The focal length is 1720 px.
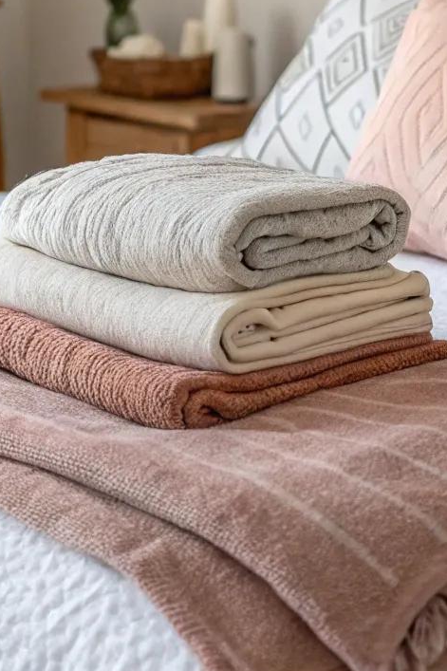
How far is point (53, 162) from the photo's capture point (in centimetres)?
421

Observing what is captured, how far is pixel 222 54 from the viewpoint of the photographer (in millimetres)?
3302

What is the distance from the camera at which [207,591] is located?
119 centimetres

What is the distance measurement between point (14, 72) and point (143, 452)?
117 inches

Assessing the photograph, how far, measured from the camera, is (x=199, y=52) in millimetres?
3424

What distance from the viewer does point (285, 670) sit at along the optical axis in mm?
1137

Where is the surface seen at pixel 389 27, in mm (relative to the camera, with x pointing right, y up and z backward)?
(230, 427, -2360)

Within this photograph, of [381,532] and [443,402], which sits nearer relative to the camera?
[381,532]

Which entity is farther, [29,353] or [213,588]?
[29,353]

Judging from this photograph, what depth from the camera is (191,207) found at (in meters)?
1.51

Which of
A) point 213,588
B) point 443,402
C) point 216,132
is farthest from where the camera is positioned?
point 216,132

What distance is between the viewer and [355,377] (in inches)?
59.8

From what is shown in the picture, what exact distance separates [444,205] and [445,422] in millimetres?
718

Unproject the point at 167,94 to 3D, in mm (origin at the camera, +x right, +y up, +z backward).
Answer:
(-110, 470, -3350)

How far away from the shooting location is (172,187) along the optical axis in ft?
5.23

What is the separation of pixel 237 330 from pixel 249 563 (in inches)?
12.2

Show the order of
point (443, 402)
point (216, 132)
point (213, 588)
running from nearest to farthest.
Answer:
point (213, 588), point (443, 402), point (216, 132)

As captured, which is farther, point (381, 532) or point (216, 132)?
point (216, 132)

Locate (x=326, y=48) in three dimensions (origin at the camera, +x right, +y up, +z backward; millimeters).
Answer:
(148, 411, -2449)

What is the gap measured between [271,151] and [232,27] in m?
0.95

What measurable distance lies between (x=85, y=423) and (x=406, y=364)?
0.31 metres

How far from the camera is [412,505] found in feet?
4.05

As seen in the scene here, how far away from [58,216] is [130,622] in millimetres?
524
